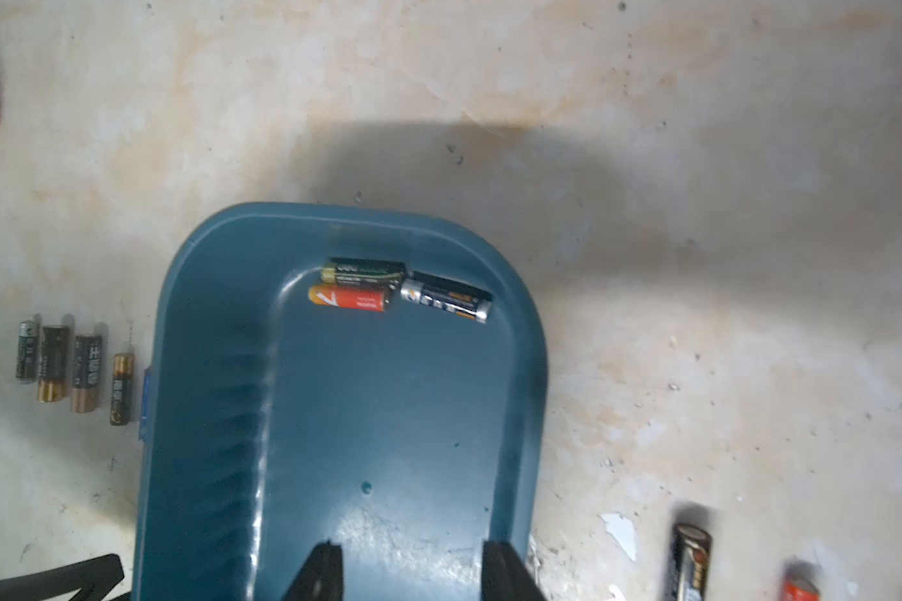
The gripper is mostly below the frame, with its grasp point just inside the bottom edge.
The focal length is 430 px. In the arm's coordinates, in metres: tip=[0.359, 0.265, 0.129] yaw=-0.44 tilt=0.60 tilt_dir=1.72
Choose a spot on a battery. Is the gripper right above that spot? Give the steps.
Battery: pixel (690, 540)
Where the gripper would land: (490, 446)
Gap right in the image ≈ 0.077 m
Gap up in the image ≈ -0.025 m
Image right, in the arm's axes = (cos(yaw), sin(yaw)) = (cos(-0.44), sin(-0.44)) = (0.905, -0.426)
Image up, in the arm's axes = (-sin(yaw), cos(yaw)) = (0.426, 0.905)
Move = gap right * image right + gap up * image up = 0.077 * (0.905, -0.426) + (-0.025) * (0.426, 0.905) = (0.059, -0.055) m
Goal = tip + move = (0.359, 0.265) + (0.059, -0.055) = (0.418, 0.210) m
Distance to move = sqrt(0.059^2 + (-0.055)^2) = 0.081 m
Lined up (within 0.02 m)? 0.081 >= 0.02, so no
